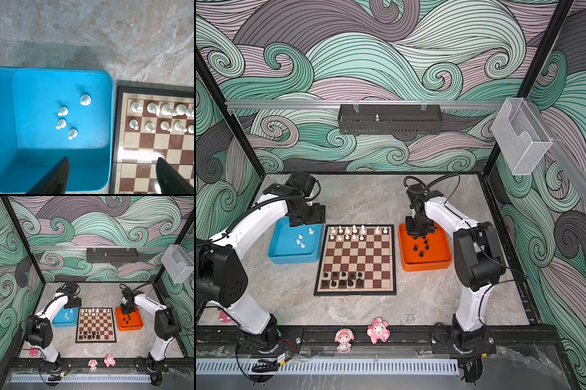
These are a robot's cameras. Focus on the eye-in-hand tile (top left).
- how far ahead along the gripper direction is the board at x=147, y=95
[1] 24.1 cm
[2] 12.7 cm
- 2
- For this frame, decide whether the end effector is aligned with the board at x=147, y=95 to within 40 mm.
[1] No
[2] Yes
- 1
